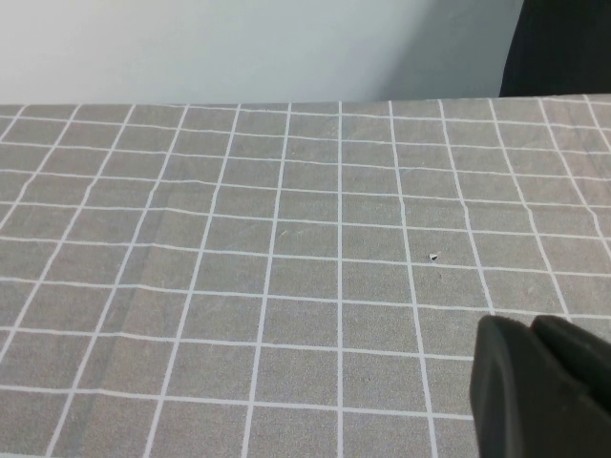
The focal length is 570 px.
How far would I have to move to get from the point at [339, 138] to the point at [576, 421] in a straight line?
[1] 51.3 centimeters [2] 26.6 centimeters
1
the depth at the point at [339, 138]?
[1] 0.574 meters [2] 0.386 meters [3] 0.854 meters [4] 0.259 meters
1
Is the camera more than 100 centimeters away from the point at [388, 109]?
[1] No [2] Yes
1
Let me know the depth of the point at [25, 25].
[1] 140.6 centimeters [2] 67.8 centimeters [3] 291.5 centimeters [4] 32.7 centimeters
2
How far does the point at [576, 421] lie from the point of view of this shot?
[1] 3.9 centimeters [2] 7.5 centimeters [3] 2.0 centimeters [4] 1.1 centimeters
2
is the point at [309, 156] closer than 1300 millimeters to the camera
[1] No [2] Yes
2
